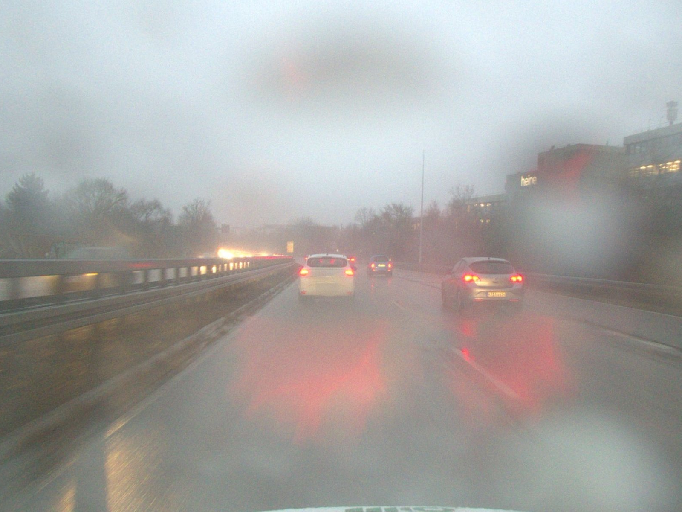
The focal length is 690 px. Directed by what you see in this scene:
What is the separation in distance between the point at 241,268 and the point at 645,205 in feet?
55.6

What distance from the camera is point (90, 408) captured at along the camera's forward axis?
6.72 m

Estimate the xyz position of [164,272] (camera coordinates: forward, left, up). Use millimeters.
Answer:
(14684, 3725, -329)

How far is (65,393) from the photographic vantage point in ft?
23.6

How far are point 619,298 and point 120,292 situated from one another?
61.3 feet

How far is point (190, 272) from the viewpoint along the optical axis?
17.3 m

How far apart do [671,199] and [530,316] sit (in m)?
14.0

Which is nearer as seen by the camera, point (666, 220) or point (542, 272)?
point (542, 272)

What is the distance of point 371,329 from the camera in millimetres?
19597

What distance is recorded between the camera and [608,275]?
101 feet

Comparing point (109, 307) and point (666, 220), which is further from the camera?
point (666, 220)

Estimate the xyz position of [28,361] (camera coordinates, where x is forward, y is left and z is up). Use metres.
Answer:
(8.68, 3.87, -1.24)

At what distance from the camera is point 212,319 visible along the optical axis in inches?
598

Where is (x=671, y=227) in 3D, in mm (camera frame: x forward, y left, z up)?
(28157, -13739, 1117)

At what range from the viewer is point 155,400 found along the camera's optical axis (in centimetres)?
728

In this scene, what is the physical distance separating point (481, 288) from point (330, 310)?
4.48 meters

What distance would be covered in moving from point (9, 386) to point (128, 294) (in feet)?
16.4

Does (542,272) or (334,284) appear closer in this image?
(542,272)

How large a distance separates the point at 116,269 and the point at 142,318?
11.7ft

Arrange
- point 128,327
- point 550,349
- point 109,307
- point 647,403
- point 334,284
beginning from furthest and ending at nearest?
point 334,284
point 550,349
point 128,327
point 109,307
point 647,403

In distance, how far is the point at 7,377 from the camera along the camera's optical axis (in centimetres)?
752

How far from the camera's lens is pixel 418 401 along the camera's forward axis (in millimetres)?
7278

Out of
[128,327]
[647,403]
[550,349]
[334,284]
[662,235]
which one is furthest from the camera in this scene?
[662,235]
